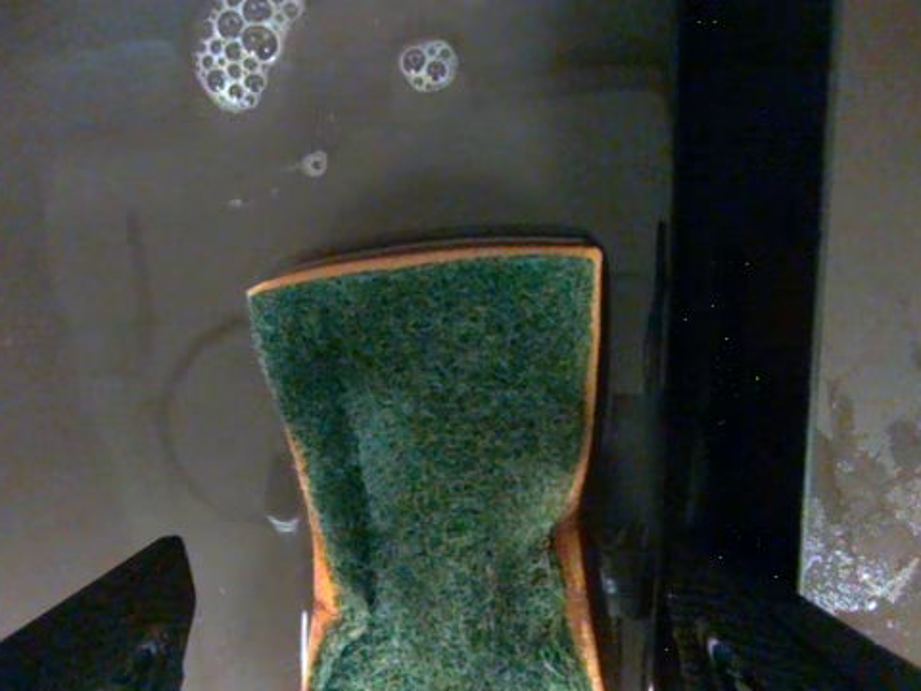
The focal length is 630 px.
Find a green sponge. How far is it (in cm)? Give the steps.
Position in the image: (426, 346)
Edges: (298, 468), (584, 468)
Apparent size = 584 - 298 = 286 px
Physical size ≈ 4.7 cm
Depth = focal length × physical size / apparent size = 630 × 4.7 / 286 = 10.4 cm
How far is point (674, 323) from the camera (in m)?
0.11
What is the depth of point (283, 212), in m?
0.12
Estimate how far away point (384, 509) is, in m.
0.10
